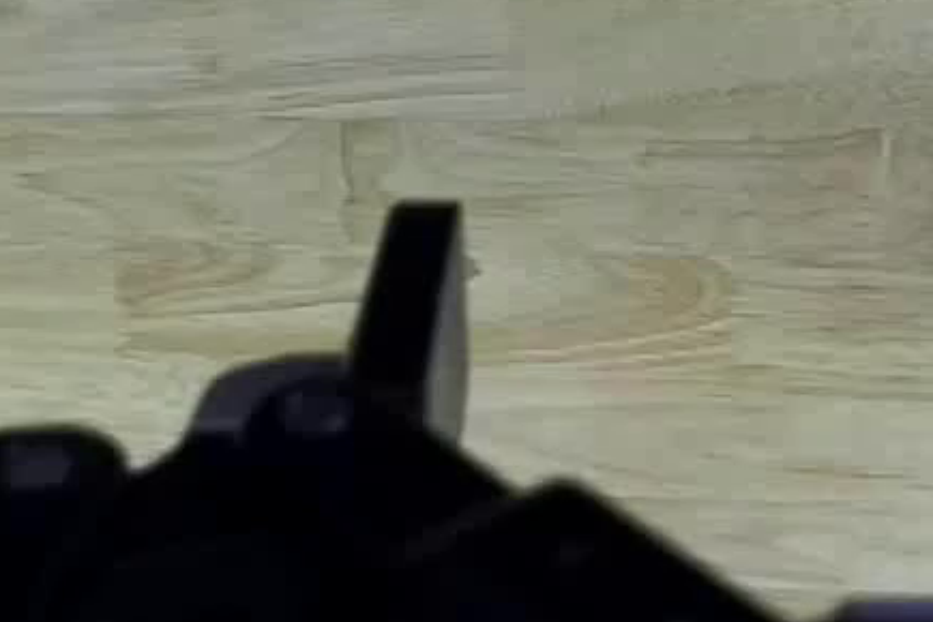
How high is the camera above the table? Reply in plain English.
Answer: It's 50.8 cm up.
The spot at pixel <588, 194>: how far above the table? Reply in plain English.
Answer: It's 0.0 cm up.
